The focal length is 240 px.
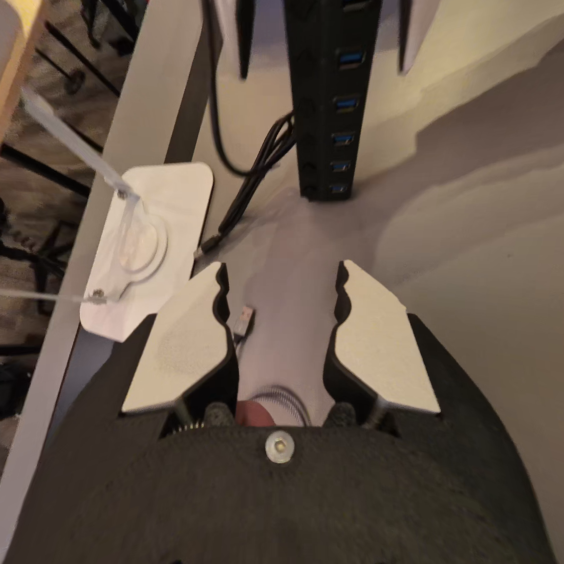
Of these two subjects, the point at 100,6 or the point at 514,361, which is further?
the point at 100,6

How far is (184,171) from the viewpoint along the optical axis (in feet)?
0.973

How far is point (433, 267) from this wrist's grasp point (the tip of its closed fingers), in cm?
12.8

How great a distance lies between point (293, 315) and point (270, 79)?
0.921ft

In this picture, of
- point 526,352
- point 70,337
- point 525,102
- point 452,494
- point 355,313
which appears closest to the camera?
point 452,494

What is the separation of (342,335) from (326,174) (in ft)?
0.496

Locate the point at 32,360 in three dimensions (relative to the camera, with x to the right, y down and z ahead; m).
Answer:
(-1.672, 0.528, 1.584)

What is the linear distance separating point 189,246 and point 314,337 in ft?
0.568

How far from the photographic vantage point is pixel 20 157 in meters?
1.267

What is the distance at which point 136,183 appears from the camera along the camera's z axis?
0.323 meters

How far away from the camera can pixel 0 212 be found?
1064 mm

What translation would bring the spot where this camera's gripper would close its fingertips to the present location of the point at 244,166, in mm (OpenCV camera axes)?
(-44, -122, 129)

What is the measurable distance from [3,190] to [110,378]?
11.287 feet

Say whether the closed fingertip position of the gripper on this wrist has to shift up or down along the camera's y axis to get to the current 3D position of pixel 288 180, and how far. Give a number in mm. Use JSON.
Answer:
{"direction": "up", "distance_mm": 95}

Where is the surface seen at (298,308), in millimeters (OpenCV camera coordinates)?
(16, 24, 218)

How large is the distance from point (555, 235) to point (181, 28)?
53.1 centimetres

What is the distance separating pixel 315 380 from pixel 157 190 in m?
0.298

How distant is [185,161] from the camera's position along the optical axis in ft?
1.002

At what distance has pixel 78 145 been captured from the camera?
0.742ft

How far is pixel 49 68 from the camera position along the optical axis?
2.379m

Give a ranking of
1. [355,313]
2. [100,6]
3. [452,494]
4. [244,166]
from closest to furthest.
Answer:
[452,494]
[355,313]
[244,166]
[100,6]

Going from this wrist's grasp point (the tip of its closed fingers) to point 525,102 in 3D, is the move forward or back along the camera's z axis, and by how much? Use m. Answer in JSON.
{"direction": "forward", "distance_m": 0.045}

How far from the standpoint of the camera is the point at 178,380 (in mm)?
65

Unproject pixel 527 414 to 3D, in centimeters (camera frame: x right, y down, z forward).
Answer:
(15.9, 8.6, 15.3)

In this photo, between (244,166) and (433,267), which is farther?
(244,166)

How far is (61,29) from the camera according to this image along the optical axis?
2.456 metres

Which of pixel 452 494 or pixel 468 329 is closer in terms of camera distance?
pixel 452 494
